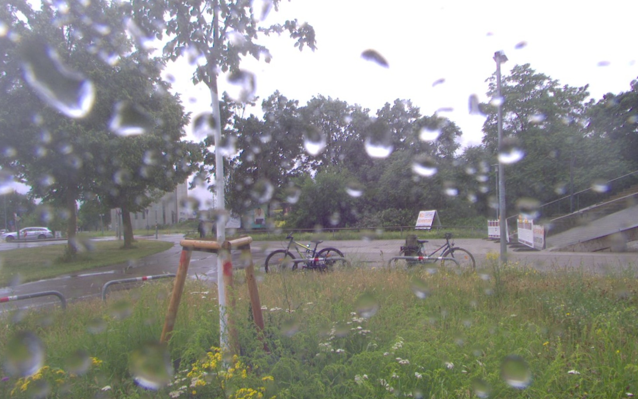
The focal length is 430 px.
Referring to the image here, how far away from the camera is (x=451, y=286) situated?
22.0 feet

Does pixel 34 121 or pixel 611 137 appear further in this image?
pixel 611 137

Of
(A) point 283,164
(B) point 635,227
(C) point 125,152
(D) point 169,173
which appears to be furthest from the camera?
(A) point 283,164

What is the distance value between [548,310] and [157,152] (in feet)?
81.0

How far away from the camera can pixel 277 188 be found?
158 feet

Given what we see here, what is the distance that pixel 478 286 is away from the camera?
6552 millimetres

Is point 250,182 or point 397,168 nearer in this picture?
point 397,168

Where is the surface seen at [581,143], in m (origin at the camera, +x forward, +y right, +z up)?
(36.94, 22.70, 4.62)

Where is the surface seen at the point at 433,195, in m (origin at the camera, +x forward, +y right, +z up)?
(41.54, 11.06, 0.34)

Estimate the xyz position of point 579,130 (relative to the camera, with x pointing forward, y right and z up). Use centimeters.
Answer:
(4680, 2841, 722)

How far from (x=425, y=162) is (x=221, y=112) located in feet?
139

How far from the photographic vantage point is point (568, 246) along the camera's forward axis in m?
14.4

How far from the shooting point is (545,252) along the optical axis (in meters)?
14.8

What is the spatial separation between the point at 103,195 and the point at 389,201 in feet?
84.5

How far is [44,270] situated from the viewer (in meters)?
14.4

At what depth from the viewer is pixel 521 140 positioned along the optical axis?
1630 inches

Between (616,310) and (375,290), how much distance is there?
315 centimetres

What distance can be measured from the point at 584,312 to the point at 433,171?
3782 centimetres

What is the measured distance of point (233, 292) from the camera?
674 cm

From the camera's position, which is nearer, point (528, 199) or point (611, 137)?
point (611, 137)

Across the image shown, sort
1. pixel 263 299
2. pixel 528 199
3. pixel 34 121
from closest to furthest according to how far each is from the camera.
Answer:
pixel 263 299, pixel 34 121, pixel 528 199

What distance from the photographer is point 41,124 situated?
15.8 meters

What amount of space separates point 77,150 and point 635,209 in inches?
751
